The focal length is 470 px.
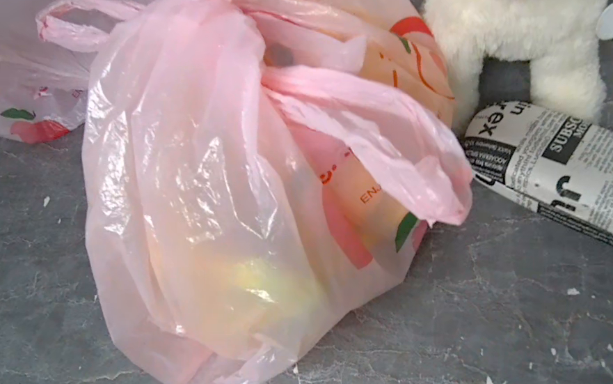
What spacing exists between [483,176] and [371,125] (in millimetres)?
144

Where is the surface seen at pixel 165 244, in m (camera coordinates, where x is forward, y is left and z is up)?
(0.246, 0.067, -0.026)

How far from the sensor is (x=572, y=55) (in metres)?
0.281

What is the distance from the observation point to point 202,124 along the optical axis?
0.222m

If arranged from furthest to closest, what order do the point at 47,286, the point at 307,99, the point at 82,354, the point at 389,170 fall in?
1. the point at 47,286
2. the point at 82,354
3. the point at 307,99
4. the point at 389,170

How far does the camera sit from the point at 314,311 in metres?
0.223

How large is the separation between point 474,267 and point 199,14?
0.206 meters

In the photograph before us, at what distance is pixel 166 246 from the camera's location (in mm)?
246

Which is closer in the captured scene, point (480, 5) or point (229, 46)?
point (229, 46)

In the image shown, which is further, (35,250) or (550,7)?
(35,250)

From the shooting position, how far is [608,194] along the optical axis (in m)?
0.245

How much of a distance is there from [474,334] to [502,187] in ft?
0.304

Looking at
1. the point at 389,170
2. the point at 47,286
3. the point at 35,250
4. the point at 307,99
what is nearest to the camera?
the point at 389,170

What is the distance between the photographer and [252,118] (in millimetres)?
210

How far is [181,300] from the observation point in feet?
0.825

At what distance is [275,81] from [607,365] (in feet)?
0.741

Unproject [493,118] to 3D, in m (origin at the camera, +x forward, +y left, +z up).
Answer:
(0.305, -0.126, 0.046)

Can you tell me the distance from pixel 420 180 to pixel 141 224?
149 millimetres

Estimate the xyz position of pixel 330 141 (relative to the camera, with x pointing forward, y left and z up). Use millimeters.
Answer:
(224, -13, 21)

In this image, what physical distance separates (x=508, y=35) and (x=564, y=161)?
78 millimetres

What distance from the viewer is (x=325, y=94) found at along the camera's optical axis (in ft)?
0.686

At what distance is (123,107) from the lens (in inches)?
9.94

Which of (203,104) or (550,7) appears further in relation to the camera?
(550,7)
